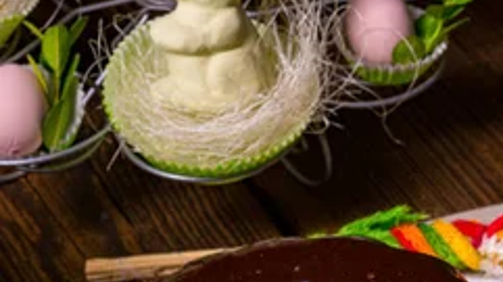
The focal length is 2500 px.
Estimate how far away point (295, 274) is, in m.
0.73
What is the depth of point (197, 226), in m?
0.94
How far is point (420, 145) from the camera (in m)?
0.98
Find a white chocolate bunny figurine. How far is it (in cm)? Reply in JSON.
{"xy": [218, 11], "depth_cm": 87.0}
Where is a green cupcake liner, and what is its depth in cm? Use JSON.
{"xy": [186, 168], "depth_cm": 89.5}
